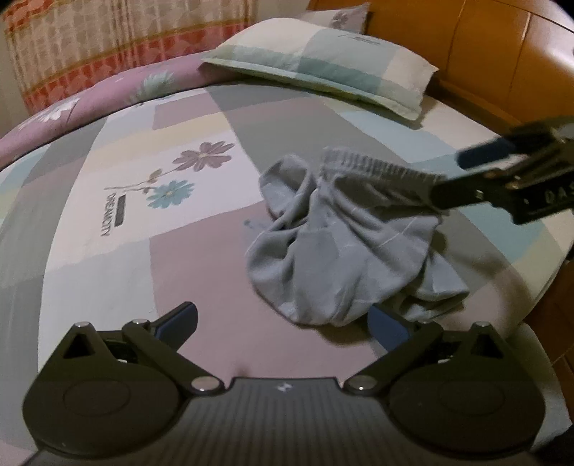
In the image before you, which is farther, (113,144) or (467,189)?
(113,144)

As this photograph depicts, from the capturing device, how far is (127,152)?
47.1cm

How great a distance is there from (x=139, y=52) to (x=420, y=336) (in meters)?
2.580

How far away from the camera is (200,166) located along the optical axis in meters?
0.413

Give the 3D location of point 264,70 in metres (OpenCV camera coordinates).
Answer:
(-0.059, -0.508, 0.672)

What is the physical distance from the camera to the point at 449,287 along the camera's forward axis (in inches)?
8.69

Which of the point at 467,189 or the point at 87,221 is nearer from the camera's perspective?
the point at 467,189

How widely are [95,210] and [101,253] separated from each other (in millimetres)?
108

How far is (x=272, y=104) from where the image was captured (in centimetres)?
59.8

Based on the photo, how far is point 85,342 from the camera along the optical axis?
0.072m

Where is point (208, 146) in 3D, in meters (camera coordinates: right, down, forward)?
(-0.141, -0.177, 0.460)

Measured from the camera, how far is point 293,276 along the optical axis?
21.2cm

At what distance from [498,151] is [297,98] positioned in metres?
0.571

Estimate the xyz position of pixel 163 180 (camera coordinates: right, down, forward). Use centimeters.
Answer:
(-19.5, -9.9, 39.0)

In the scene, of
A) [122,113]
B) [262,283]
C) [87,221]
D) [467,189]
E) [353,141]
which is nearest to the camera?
[467,189]

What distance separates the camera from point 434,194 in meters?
0.153

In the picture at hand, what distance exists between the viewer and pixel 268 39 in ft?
2.094

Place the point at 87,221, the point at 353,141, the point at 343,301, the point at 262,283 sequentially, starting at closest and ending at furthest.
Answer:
the point at 343,301 → the point at 262,283 → the point at 87,221 → the point at 353,141

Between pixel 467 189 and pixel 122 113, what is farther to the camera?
pixel 122 113

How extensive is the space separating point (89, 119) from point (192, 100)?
0.392 m

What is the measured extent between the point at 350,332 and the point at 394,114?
22.55 inches

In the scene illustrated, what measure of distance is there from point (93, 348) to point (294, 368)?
17.0 centimetres

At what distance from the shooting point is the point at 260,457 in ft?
0.123
